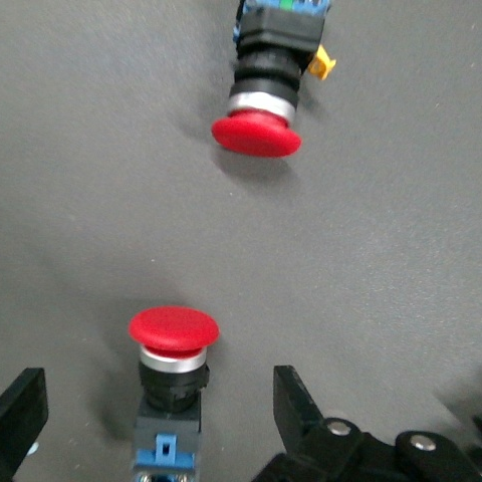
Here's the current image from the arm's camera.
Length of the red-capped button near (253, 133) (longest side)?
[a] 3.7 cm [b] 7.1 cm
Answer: a
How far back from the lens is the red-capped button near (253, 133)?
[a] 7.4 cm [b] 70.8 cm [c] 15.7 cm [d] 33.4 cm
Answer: c
